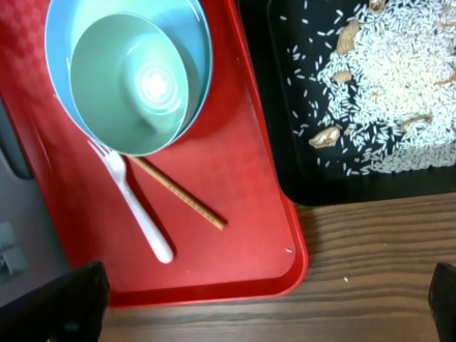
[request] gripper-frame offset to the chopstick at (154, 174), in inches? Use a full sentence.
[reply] In the end effector's own frame, reaching the chopstick at (154, 174) takes a move of 4.7 in left, 3.7 in down and 9.4 in forward.
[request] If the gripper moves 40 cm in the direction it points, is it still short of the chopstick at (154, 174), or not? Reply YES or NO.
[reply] NO
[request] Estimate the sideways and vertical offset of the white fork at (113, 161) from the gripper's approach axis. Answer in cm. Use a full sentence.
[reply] The sideways and vertical offset from the gripper's axis to the white fork at (113, 161) is 16.9 cm left and 8.6 cm down.
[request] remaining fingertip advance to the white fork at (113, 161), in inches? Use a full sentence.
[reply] Ignoring sideways offset, the white fork at (113, 161) is ahead of the fingertips along the gripper's axis by 10.0 in.
